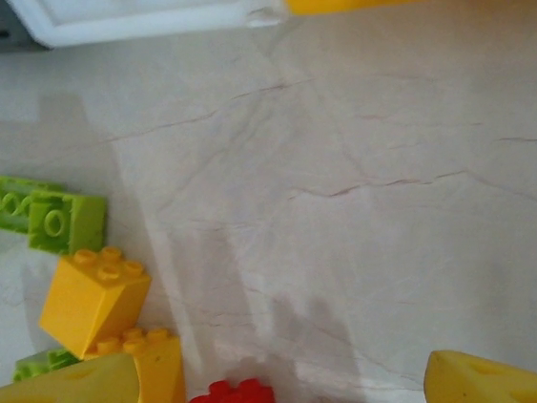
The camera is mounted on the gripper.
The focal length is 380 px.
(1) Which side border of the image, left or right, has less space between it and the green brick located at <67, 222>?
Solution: Left
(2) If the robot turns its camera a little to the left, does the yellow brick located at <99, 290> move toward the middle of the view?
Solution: Yes
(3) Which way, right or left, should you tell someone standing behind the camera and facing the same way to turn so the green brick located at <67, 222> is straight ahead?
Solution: Left
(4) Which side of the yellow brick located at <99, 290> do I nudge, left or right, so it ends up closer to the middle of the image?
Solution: Left
